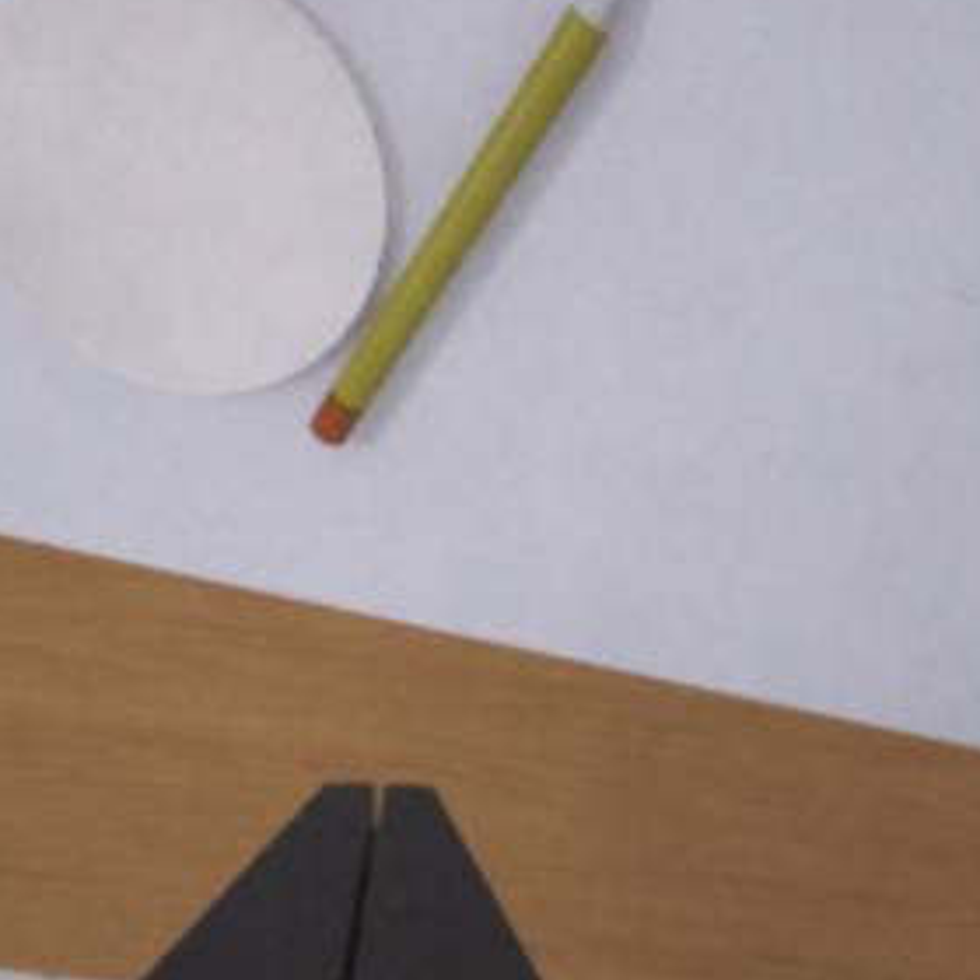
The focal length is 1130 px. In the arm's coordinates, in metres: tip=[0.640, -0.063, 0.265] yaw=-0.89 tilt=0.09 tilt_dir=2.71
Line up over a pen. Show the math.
Pen: at (474, 201)
Going straight down, the gripper lands at: (507, 302)
Error right in the image ≈ -0.008 m
Error up in the image ≈ 0.026 m
Image right, in the arm's axes = (cos(yaw), sin(yaw)) = (cos(-0.89), sin(-0.89)) = (0.629, -0.777)
Image up, in the arm's axes = (-sin(yaw), cos(yaw)) = (0.777, 0.629)
Move = error right * image right + error up * image up = -0.008 * (0.629, -0.777) + 0.026 * (0.777, 0.629) = (0.015, 0.023) m
Target = tip + move = (0.640, -0.063) + (0.015, 0.023) = (0.655, -0.040) m
Distance to move = sqrt(0.015^2 + 0.023^2) = 0.027 m
Lined up before the move (within 0.02 m)? 0.027 >= 0.02, so no
